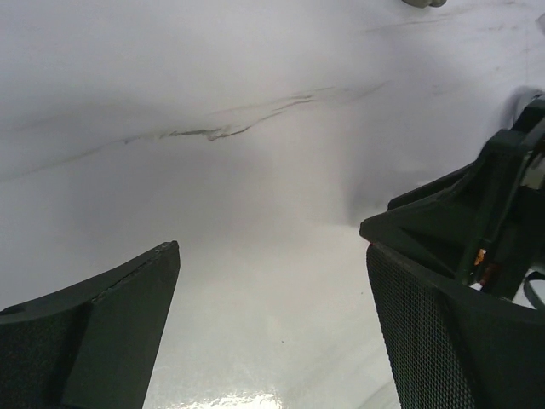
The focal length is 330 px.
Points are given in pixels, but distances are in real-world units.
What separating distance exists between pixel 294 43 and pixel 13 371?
0.251 metres

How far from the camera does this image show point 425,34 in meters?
0.347

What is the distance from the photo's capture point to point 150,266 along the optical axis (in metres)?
0.123

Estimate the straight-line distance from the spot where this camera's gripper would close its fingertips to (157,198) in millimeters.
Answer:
73

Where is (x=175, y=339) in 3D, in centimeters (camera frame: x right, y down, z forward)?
(-5.4, 7.4, 18.5)

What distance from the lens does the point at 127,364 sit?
0.105m

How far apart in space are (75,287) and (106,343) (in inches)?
0.73

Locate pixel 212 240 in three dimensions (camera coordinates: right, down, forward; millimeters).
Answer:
(-36, 21, 202)

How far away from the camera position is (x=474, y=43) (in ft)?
1.324

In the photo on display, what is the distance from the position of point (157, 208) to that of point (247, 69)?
11.3cm

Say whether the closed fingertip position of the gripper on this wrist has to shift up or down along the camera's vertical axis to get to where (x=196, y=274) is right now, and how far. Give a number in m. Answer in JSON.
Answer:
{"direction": "down", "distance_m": 0.022}

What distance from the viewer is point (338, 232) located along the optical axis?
0.841 ft

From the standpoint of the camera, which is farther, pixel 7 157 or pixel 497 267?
pixel 497 267

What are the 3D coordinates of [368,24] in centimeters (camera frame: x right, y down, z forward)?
(8.6, -16.4, 29.8)

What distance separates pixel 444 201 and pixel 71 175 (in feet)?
0.636

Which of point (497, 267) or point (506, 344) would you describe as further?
point (497, 267)

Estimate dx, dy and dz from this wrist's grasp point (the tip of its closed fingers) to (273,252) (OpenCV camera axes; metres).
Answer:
(0.007, 0.013, 0.075)

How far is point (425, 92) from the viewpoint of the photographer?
0.337 meters

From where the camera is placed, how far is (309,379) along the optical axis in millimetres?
229

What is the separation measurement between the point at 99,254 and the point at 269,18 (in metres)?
0.196

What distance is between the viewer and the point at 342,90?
10.77 inches

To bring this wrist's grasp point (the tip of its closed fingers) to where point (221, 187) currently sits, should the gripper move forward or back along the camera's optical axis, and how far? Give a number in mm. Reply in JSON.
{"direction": "forward", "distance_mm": 59}

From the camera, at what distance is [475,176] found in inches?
6.23

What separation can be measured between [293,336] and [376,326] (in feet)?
0.272

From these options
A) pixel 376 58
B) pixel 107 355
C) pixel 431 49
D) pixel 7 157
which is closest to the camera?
pixel 107 355

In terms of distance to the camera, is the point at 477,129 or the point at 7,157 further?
the point at 477,129

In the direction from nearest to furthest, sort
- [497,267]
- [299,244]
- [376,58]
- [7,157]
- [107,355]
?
[107,355] → [7,157] → [497,267] → [299,244] → [376,58]
